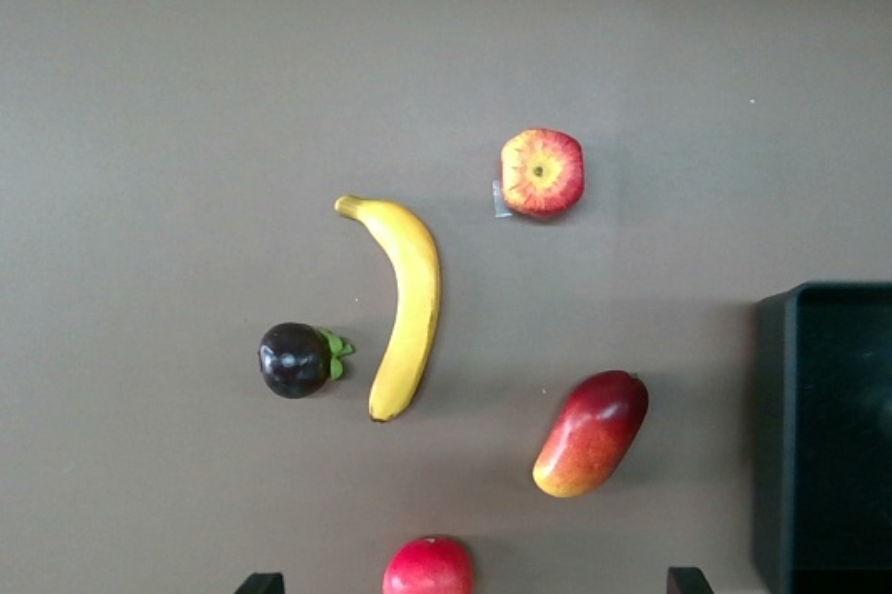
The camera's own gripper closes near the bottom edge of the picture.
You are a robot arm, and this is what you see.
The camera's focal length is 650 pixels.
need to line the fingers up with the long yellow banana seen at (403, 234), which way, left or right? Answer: Left
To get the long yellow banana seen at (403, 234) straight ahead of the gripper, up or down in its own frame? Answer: Up
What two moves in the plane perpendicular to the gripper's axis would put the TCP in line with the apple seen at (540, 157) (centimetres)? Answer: 2.4 cm to the right and 17.0 cm up
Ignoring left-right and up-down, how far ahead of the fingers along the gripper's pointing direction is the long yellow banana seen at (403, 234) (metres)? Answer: 0.368 m
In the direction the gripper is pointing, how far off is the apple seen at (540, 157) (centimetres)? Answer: 33.3 cm
